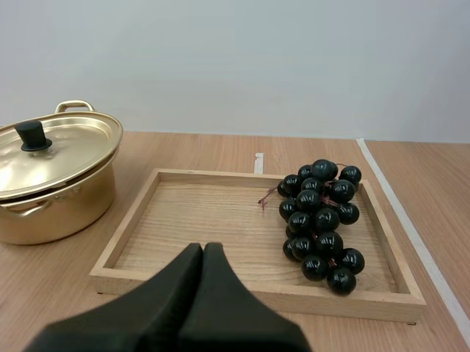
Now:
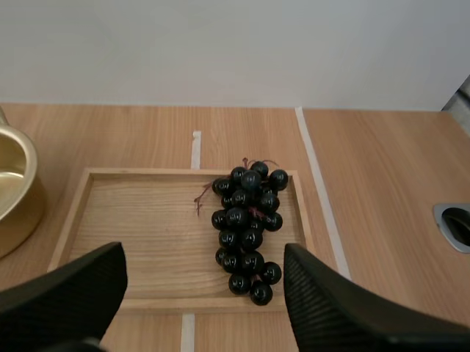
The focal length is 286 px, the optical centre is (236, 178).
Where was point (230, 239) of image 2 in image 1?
[302, 221]
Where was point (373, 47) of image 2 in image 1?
[436, 73]
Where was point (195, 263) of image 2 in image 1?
[259, 256]
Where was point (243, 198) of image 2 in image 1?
[314, 185]
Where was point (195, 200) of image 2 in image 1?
[259, 202]
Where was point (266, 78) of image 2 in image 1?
[328, 107]
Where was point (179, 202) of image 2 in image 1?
[242, 202]
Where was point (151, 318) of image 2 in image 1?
hidden
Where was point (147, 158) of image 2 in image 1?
[211, 170]
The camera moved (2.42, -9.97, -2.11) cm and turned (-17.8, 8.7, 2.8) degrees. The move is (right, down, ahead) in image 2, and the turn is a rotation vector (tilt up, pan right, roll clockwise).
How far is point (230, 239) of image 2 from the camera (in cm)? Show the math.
Same point in image 1: (302, 221)
Lens distortion: small
With the camera's turn undone = (302, 221) rotated by (17.8, -8.7, -2.8) degrees = (257, 129)
Disparity in y = 129 - 239 = -110 px
Pixels from centre = 129 - 178 = -49 px
Depth = (focal length × move down - pixels from centre × move ahead) / disparity = (286 × (-9.97) - (-49) × (-2.11)) / (-110) = (-2851.42 - 103.39) / (-110) = -2954.81 / (-110) = 26.9 cm
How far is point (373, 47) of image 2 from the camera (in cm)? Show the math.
Same point in image 1: (436, 73)
Lens distortion: small
With the camera's turn undone = (436, 73) rotated by (17.8, -8.7, -2.8) degrees = (398, -38)
Disparity in y = -38 - 47 = -85 px
Pixels from centre = -38 - 178 = -216 px
Depth = (focal length × move down - pixels from centre × move ahead) / disparity = (286 × (-9.97) - (-216) × (-2.11)) / (-85) = (-2851.42 - 455.76) / (-85) = -3307.18 / (-85) = 38.9 cm
